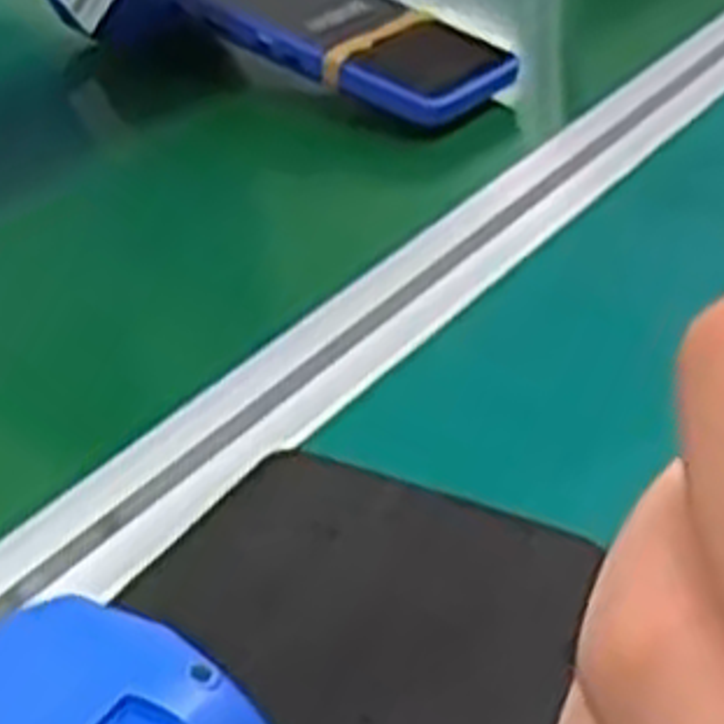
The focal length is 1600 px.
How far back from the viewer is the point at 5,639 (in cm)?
31.1

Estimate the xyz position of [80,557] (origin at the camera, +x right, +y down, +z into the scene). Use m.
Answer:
(-0.079, 0.055, 0.447)

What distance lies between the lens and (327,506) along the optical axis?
435 millimetres

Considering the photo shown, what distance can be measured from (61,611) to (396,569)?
0.12m

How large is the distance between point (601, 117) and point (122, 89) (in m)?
0.23

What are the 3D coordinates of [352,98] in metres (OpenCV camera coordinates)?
(-0.004, -0.113, 0.705)

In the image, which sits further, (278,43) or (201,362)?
(201,362)

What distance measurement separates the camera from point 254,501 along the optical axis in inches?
17.29

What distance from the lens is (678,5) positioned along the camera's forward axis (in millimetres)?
1367

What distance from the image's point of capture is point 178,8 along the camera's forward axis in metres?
0.74

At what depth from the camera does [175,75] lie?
77.8cm

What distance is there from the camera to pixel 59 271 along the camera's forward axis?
78.5cm

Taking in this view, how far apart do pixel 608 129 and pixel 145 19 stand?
0.721 feet

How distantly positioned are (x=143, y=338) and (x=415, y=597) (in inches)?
15.89

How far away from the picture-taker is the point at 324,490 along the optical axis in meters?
0.44

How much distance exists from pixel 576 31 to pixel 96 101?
780 mm

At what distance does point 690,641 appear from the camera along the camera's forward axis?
0.459 feet

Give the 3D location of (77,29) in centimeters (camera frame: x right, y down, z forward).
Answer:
(-13.2, -15.5, 76.9)

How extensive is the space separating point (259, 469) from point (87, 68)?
0.38 meters
